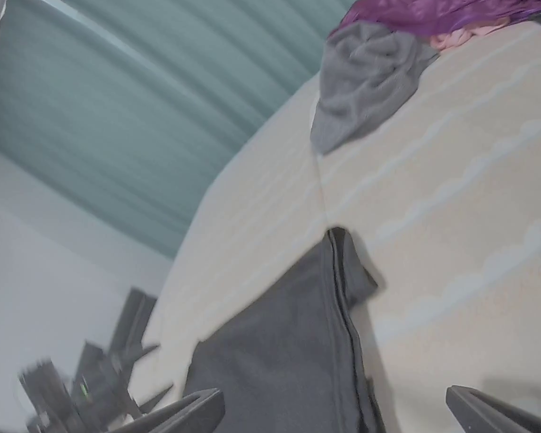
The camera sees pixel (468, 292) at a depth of 10 centimeters.
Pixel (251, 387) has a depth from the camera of 19 centimeters.
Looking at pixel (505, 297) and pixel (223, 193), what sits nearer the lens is pixel (505, 297).
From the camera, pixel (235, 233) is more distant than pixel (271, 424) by 39 centimeters.
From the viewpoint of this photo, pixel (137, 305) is 222 centimeters away.
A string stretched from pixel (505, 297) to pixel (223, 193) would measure 99 centimeters.
